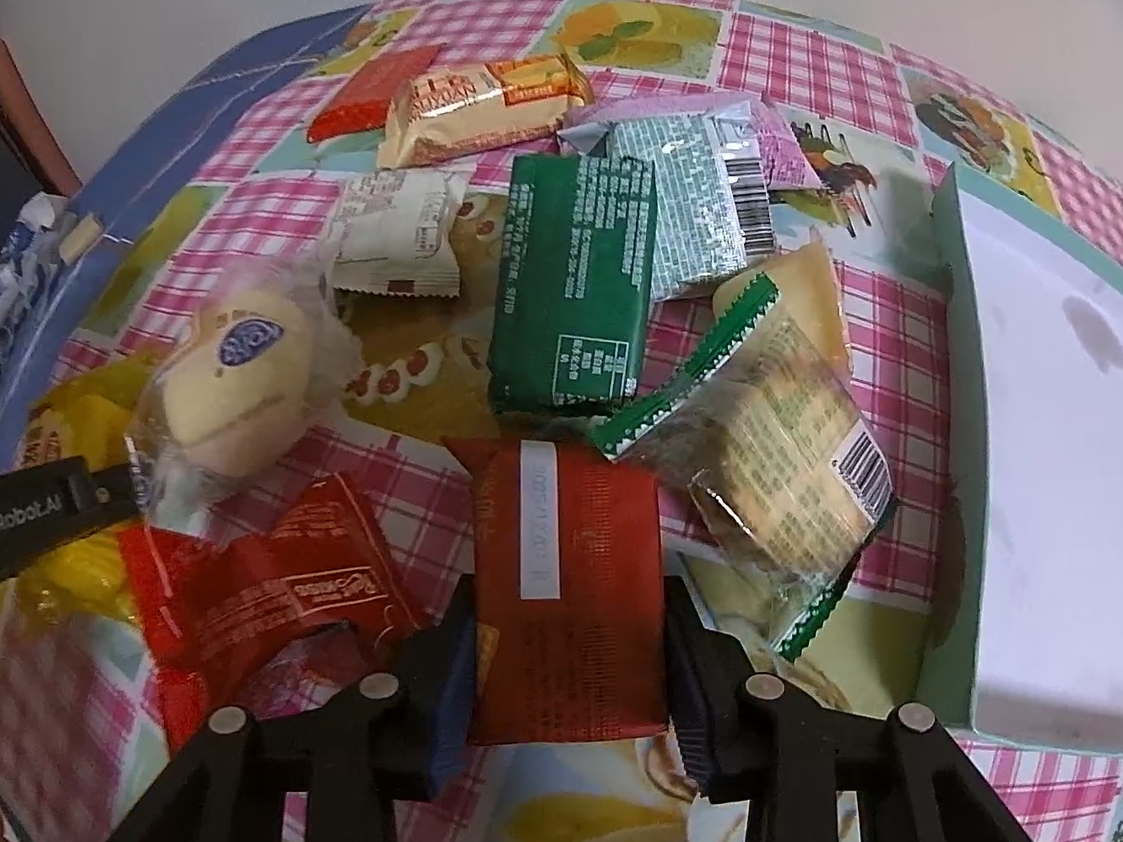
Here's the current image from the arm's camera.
How far is the dark green packet at (577, 262) from where the picture was taken, in meters? Just the number.
0.127
What's the grasp width for the orange-red packet at (566, 525), in meters? Just the number.
0.037
Say the depth of the yellow packet at (445, 113). [meters] Just the number.
0.179
